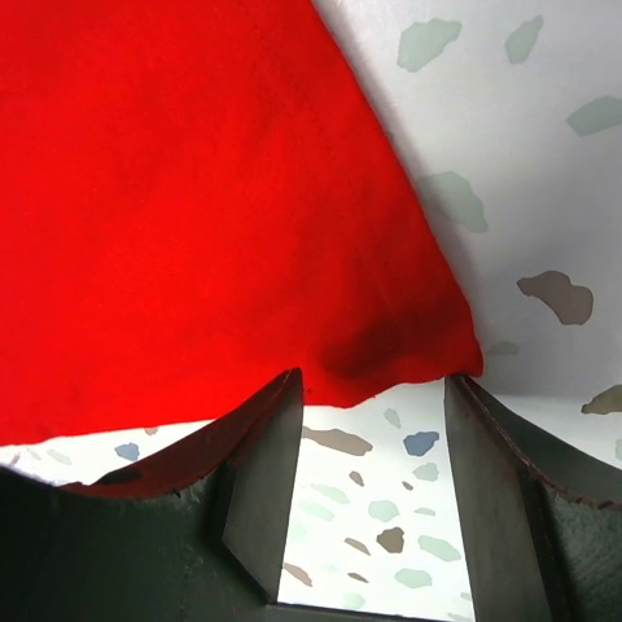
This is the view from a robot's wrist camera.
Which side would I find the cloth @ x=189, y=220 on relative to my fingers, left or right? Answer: left
